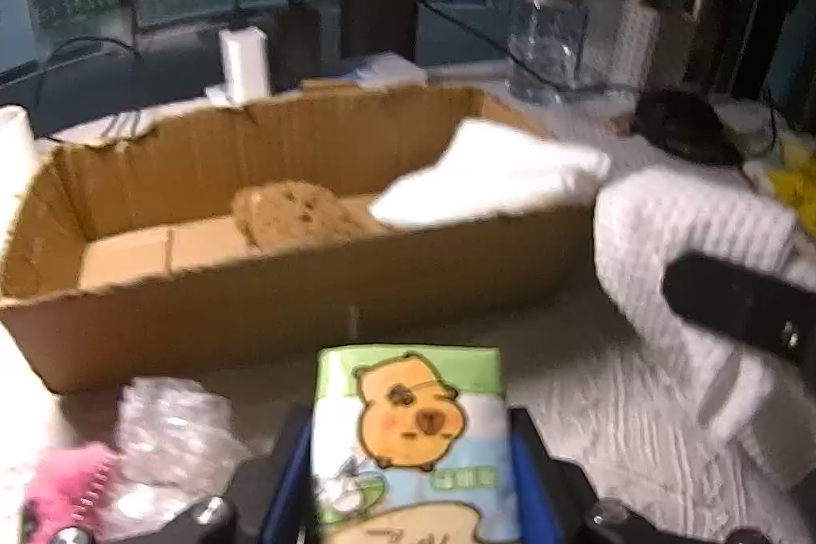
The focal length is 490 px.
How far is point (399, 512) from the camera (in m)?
0.09
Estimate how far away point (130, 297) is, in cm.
14.7
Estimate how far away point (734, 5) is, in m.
0.41
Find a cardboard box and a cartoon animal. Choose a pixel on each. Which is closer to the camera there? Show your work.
Cardboard box: at (177, 282), depth: about 14.9 cm
Cartoon animal: at (411, 418), depth: about 10.6 cm
Compare the depths: 10.6 < 14.9
Answer: cartoon animal
